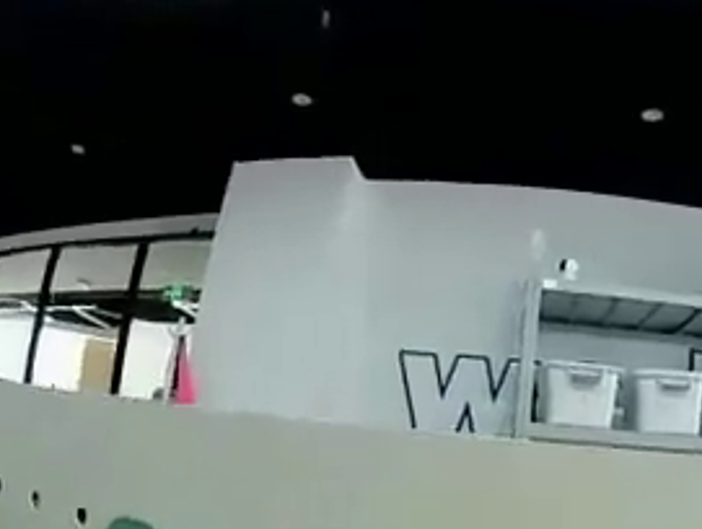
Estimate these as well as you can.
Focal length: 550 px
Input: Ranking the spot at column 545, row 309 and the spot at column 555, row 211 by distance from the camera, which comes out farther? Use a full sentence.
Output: Of the two, the spot at column 545, row 309 and the spot at column 555, row 211, the farther is the spot at column 555, row 211.
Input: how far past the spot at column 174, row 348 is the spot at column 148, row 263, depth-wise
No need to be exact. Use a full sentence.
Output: The range offset of the spot at column 148, row 263 beyond the spot at column 174, row 348 is 1.4 m.
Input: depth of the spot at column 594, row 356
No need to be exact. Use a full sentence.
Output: Seen from the camera, the spot at column 594, row 356 lies at a depth of 2.4 m.
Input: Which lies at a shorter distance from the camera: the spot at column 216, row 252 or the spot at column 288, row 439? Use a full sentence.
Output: Measured from the camera, the closer of the spot at column 216, row 252 and the spot at column 288, row 439 is the spot at column 288, row 439.
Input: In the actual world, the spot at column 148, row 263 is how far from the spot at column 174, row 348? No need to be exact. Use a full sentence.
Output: The distance of the spot at column 148, row 263 from the spot at column 174, row 348 is about 1.6 m.
